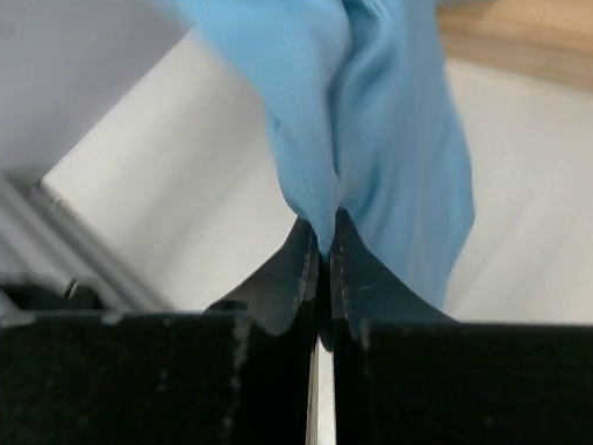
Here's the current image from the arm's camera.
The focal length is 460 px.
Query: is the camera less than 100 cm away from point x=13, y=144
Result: yes
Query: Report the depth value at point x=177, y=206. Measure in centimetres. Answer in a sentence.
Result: Relative to the camera, point x=177, y=206 sits at a depth of 46.6 cm.
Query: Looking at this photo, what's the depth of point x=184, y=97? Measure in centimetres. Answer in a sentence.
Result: From where the picture was taken, point x=184, y=97 is about 53.0 cm away.
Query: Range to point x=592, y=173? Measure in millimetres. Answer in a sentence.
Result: The camera sees point x=592, y=173 at a depth of 369 mm.
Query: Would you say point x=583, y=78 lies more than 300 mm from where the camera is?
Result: yes
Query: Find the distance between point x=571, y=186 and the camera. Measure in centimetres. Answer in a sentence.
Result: The depth of point x=571, y=186 is 37.1 cm.
